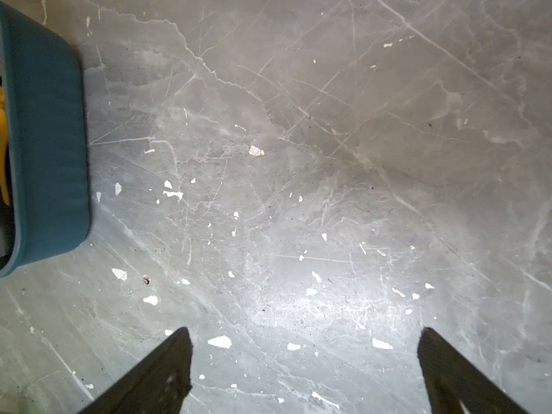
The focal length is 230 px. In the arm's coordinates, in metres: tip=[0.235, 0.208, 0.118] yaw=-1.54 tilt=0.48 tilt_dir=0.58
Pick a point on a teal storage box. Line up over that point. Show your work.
Teal storage box: pixel (40, 68)
Going straight down, the gripper lands at: (334, 263)
Offset right in the image ≈ -0.273 m
Offset up in the image ≈ 0.163 m
Image right, in the arm's axes = (cos(yaw), sin(yaw)) = (cos(-1.54), sin(-1.54)) = (0.031, -1.000)
Image up, in the arm's axes = (-sin(yaw), cos(yaw)) = (1.000, 0.031)
Move = offset right * image right + offset up * image up = -0.273 * (0.031, -1.000) + 0.163 * (1.000, 0.031) = (0.155, 0.278) m
New position = tip + move = (0.235, 0.208) + (0.155, 0.278) = (0.390, 0.486) m
Length of the move = sqrt(0.155^2 + 0.278^2) = 0.318 m
Lined up before moving (within 0.02 m)? 0.318 >= 0.02, so no
